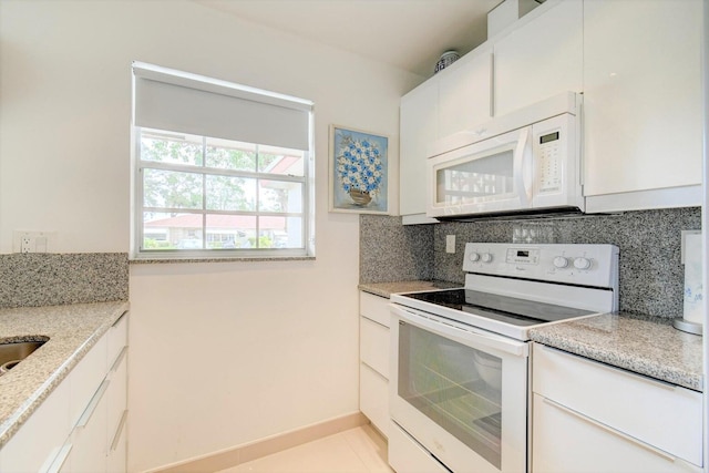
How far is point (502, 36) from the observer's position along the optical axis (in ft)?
4.94

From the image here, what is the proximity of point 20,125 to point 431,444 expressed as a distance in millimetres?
2287

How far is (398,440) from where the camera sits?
5.30 feet

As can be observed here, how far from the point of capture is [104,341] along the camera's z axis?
1112 millimetres

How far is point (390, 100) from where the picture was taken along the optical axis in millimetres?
2230

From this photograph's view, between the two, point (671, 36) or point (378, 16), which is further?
point (378, 16)

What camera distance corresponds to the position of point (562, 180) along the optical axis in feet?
3.91

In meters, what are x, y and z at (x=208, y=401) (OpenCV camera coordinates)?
(-0.79, 0.89, 1.68)

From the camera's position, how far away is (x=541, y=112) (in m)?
1.26

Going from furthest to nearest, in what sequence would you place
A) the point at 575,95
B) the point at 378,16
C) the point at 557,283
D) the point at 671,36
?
the point at 378,16 > the point at 557,283 > the point at 575,95 > the point at 671,36

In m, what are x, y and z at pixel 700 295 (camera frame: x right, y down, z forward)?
(1.13, 0.19, 1.02)

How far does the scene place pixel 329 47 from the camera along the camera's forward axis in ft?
6.63

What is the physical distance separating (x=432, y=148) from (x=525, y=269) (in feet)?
2.68

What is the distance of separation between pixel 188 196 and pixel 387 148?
131cm

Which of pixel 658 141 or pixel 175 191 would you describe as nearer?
pixel 658 141

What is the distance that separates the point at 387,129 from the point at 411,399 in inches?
67.4

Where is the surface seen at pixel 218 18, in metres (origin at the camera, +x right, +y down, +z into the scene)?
(-0.75, -1.21, 1.72)

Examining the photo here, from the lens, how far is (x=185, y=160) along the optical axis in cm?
174

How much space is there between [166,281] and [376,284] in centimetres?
123

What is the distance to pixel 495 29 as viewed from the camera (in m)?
1.64

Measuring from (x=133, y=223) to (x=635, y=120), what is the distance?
85.7 inches

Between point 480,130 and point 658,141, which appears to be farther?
point 480,130

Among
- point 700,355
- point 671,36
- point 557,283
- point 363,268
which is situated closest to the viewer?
point 700,355
